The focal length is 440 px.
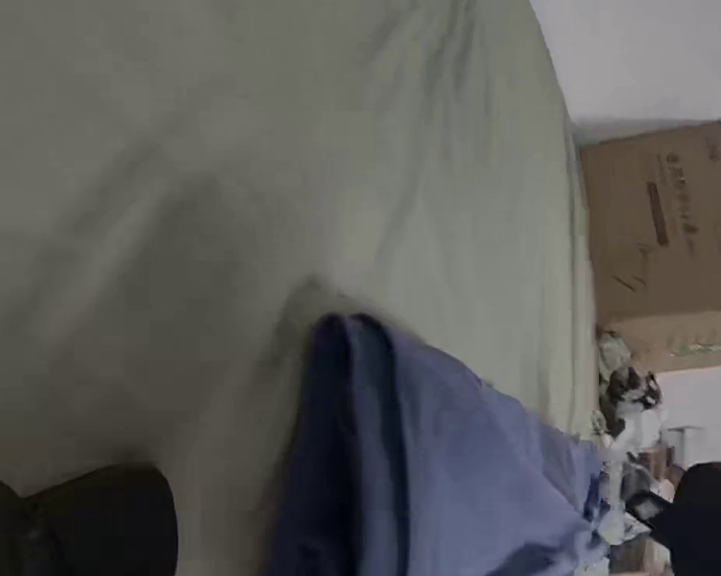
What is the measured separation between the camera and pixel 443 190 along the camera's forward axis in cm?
22.1

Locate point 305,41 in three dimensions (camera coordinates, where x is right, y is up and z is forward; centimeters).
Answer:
(-2.1, 8.3, 13.5)

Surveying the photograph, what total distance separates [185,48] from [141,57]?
1.4 centimetres

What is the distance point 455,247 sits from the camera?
0.751 ft

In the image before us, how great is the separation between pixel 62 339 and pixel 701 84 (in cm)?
137.4

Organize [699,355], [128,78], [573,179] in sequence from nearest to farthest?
[128,78] < [573,179] < [699,355]

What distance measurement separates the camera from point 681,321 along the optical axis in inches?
34.67

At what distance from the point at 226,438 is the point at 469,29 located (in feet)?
1.092

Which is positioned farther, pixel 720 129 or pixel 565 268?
pixel 720 129

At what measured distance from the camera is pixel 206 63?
10.1cm

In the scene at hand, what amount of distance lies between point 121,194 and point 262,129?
0.159 ft

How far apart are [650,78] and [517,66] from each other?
791 mm

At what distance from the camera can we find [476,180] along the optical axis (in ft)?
0.885

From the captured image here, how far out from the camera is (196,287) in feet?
0.321

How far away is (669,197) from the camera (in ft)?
3.246

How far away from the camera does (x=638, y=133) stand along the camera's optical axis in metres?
1.104

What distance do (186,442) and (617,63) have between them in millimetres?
1229

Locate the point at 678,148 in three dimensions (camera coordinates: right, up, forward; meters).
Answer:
(0.918, 0.405, 1.023)

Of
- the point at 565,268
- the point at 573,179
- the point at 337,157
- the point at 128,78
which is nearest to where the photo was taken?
the point at 128,78

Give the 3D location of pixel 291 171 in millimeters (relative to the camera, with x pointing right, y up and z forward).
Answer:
(-21, 34, 127)

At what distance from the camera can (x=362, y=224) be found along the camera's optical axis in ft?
0.511

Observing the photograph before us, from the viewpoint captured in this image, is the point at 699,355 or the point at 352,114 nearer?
the point at 352,114

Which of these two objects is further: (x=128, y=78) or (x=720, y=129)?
(x=720, y=129)
